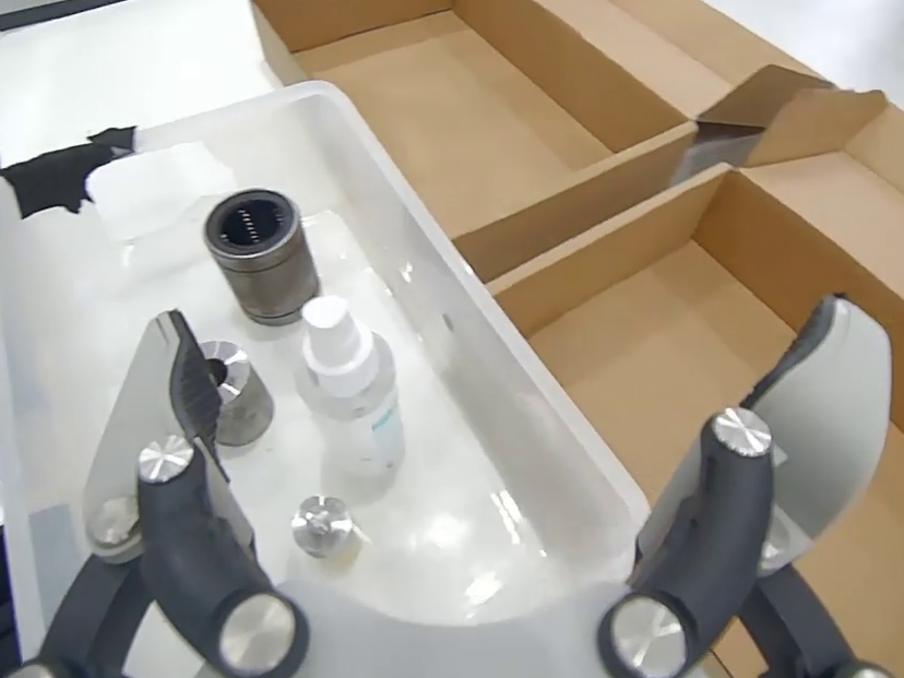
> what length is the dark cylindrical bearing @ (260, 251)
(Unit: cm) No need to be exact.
About 8cm.
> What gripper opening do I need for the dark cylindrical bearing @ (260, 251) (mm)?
About 48mm.
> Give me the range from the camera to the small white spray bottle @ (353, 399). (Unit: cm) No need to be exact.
About 20cm.
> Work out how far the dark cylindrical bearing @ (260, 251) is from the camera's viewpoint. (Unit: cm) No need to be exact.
About 27cm.
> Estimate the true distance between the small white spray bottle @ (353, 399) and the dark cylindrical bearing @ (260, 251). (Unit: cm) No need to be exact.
About 11cm.
